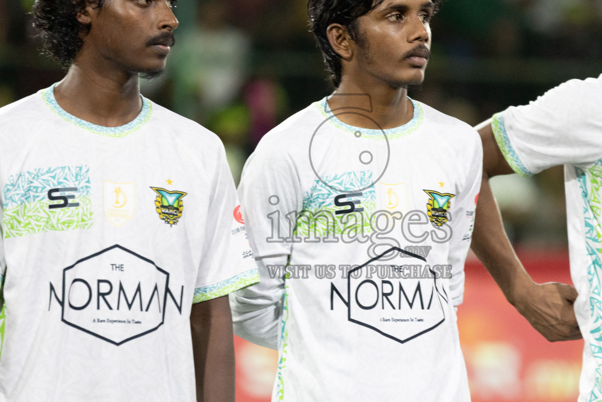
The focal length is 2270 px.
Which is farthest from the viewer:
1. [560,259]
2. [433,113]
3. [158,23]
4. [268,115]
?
[268,115]

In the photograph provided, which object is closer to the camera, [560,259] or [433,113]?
[433,113]

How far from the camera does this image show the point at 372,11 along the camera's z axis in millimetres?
6735

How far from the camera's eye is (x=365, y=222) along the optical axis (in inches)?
258

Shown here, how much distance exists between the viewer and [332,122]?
264 inches

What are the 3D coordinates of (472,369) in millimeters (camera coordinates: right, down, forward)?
(1017, 997, 13391)

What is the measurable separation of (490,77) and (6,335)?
1304 centimetres

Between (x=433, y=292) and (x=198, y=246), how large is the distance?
2.89 ft

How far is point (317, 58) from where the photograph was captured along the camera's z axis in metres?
17.9

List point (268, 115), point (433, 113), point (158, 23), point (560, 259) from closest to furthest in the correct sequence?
point (158, 23)
point (433, 113)
point (560, 259)
point (268, 115)

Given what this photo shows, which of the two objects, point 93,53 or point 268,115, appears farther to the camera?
point 268,115

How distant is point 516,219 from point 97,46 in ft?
39.1

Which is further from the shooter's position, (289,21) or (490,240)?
(289,21)

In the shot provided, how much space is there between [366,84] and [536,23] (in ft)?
44.4

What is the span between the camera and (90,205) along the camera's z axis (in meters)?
5.74

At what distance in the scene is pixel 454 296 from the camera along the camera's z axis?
6801 millimetres

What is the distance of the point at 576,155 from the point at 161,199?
6.32 feet

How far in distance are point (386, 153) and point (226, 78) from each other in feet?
36.0

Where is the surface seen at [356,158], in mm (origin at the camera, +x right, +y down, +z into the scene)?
(162, -124, 6595)

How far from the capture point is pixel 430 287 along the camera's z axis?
21.4 ft

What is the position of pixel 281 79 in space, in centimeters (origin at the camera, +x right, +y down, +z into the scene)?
(-15, -94, 1768)

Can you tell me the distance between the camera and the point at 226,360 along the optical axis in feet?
19.6

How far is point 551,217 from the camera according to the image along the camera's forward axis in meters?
17.7
